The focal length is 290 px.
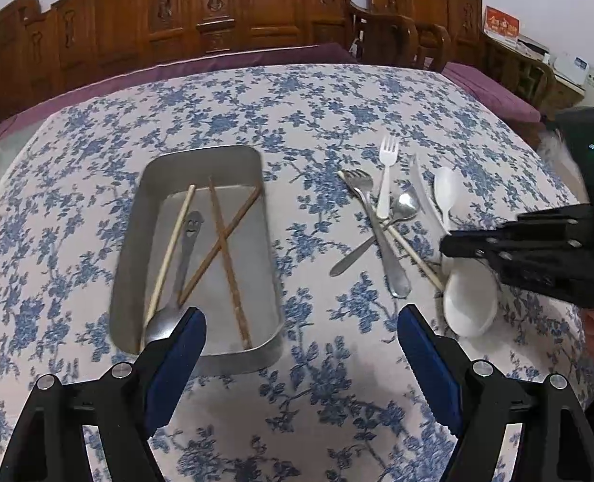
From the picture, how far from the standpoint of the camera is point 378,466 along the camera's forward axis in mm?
156

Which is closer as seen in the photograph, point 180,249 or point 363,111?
point 180,249

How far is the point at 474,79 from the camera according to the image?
3.218 feet

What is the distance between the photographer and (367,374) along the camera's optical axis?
0.202 m

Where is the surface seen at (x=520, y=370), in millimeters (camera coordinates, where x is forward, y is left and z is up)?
(192, -205, -121)

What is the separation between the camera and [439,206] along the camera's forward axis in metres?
0.315

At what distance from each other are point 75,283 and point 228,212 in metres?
0.185

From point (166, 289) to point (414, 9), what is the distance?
1576 mm

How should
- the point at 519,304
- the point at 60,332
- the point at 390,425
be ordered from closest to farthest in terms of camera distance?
the point at 390,425 < the point at 60,332 < the point at 519,304

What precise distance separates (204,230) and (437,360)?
24.7cm

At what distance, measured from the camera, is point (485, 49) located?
1.104m

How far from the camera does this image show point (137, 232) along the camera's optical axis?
0.778 feet

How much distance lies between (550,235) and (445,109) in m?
0.448

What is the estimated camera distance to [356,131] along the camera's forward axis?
0.413 meters

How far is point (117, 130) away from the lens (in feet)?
1.376

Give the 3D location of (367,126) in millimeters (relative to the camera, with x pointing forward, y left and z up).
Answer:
(425, -109, 178)

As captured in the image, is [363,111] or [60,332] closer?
[60,332]

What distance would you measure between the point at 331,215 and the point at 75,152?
17.56 inches

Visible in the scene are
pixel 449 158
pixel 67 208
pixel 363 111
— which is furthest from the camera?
pixel 363 111

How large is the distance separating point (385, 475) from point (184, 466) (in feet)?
0.466

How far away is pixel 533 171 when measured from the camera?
15.42 inches

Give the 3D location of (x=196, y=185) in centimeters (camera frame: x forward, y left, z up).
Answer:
(31.7, 11.4, 6.2)

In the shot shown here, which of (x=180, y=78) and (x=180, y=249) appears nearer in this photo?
(x=180, y=249)
